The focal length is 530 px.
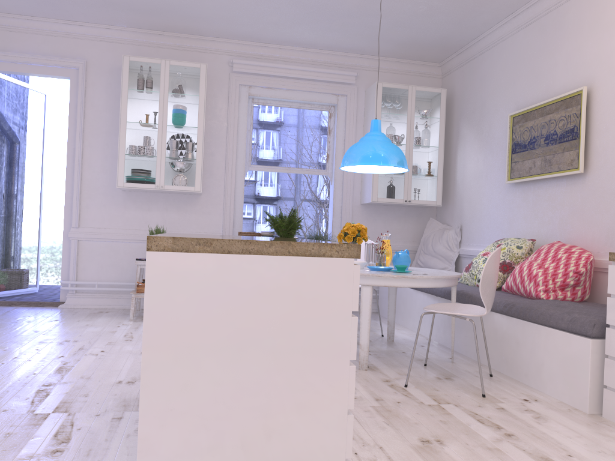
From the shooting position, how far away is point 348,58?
6.07m

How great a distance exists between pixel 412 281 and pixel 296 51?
3521mm

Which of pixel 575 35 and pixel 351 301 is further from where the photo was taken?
pixel 575 35

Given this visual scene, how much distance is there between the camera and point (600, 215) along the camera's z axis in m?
3.74

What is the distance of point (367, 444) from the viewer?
222cm

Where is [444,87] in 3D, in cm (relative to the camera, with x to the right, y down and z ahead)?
(161, -168, 627)

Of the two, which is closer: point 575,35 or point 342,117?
point 575,35

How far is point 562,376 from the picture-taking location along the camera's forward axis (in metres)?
2.96

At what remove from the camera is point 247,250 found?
5.30 feet

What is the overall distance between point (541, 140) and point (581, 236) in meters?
0.88

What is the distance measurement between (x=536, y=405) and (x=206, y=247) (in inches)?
85.9

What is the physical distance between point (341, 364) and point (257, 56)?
486cm

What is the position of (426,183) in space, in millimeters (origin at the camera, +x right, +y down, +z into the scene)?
(1315, -520, 5875)

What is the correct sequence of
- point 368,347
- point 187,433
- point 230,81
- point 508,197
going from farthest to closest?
point 230,81
point 508,197
point 368,347
point 187,433

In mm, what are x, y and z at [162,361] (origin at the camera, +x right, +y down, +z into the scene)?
(-427, 386, 1567)

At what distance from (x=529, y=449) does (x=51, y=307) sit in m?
4.79

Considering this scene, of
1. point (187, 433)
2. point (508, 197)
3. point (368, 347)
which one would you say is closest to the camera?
point (187, 433)

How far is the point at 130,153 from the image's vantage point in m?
5.24

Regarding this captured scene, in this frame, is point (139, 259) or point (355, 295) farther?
point (139, 259)

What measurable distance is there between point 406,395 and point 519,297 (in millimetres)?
1365

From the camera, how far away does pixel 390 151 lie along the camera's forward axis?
411 cm

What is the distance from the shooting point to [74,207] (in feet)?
18.0

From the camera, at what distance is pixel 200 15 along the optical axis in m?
5.16
